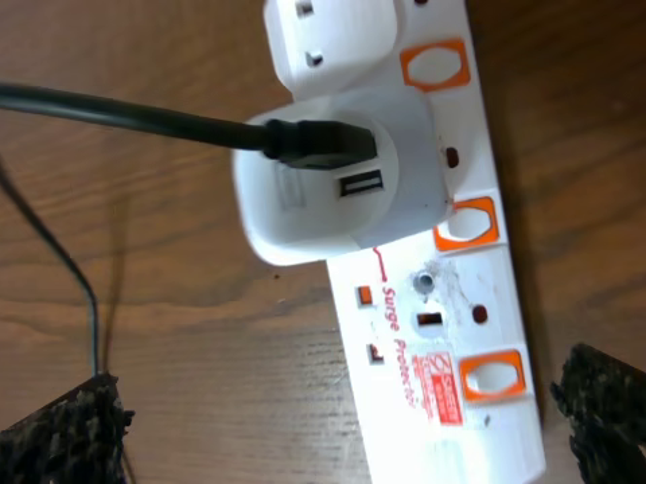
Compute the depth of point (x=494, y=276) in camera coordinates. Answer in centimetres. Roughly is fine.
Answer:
15 centimetres
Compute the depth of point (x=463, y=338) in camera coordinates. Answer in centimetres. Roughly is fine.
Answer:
15 centimetres
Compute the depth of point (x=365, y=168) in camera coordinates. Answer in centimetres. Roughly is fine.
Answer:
12 centimetres
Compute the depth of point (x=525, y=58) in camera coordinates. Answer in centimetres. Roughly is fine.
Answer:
16 centimetres
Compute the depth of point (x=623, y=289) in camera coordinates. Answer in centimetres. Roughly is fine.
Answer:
15 centimetres
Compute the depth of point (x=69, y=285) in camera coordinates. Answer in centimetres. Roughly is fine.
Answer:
26 centimetres
